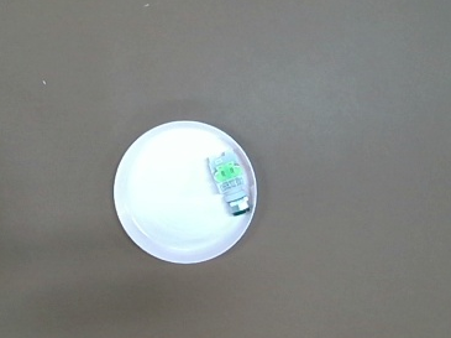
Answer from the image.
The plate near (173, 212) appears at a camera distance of 63.3 cm.
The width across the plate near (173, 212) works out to 18.4 cm.
